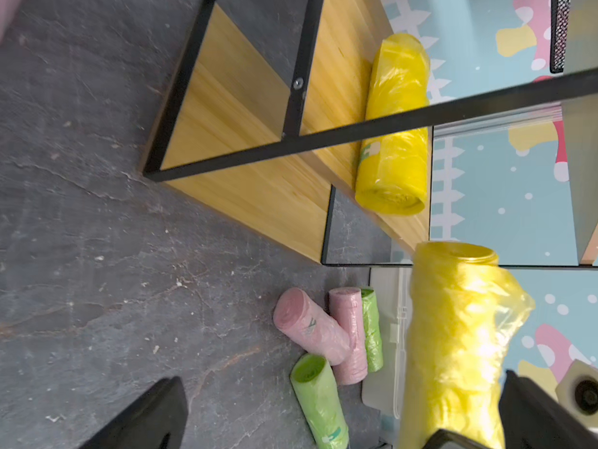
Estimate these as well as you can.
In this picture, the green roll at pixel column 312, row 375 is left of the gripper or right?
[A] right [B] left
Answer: [B]
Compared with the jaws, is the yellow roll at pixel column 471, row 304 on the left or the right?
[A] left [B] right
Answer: [B]
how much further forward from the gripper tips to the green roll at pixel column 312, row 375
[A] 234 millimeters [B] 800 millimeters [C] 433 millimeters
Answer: [A]
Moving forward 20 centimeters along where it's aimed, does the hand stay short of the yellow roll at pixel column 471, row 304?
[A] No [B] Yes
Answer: [A]
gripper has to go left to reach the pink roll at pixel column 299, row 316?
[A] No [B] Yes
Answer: [B]
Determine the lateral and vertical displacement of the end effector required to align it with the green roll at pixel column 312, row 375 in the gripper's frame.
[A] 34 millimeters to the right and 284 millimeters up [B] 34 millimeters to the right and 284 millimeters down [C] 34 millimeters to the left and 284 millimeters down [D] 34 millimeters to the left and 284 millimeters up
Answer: [C]
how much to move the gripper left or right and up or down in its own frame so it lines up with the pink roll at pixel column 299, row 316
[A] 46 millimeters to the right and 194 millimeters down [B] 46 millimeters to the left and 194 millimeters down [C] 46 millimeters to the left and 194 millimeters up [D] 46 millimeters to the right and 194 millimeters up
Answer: [B]
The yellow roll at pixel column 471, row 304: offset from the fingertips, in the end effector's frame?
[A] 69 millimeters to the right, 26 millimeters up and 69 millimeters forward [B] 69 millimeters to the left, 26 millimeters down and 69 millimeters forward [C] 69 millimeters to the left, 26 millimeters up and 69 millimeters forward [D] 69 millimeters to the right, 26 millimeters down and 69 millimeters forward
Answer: [D]
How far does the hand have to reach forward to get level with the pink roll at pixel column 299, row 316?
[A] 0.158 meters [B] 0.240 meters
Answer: [B]
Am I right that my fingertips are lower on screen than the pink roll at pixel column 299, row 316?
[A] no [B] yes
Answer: [B]
